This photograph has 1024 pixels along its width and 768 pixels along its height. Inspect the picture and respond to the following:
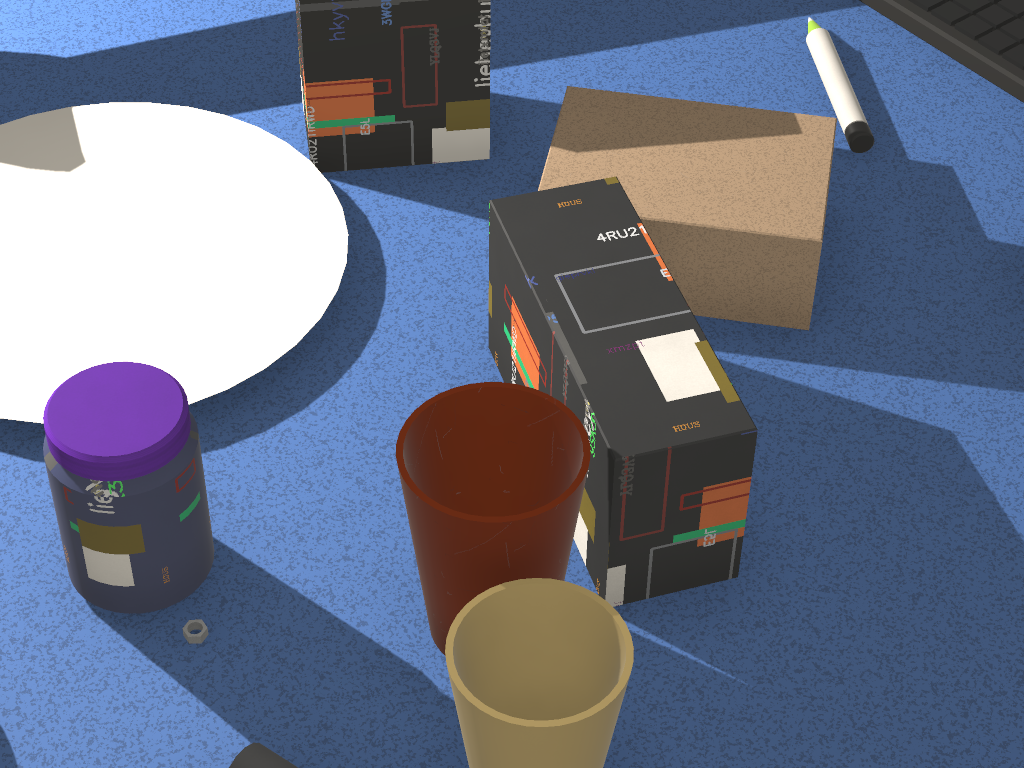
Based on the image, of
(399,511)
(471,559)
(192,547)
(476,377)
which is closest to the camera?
(471,559)

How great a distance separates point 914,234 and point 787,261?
120 millimetres

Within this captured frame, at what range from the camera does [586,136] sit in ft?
3.548

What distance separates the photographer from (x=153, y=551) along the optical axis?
0.894m

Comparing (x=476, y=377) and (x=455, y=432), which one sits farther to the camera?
(x=476, y=377)

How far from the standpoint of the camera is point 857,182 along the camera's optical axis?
1155 millimetres

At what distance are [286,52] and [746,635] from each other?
1.658 ft

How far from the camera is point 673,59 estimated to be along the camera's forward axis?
1.237 m

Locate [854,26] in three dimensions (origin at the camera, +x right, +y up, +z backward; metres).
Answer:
(0.210, 0.219, -1.264)

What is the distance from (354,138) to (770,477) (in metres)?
0.316

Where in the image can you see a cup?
(538, 675)

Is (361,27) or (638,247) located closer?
(638,247)

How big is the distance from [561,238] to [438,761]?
0.253 metres

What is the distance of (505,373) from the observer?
40.46 inches

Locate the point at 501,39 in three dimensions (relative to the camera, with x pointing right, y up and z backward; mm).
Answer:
(-6, 209, -1250)

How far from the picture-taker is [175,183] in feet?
3.740

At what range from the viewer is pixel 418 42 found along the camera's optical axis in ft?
3.618

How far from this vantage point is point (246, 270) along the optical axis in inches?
42.85
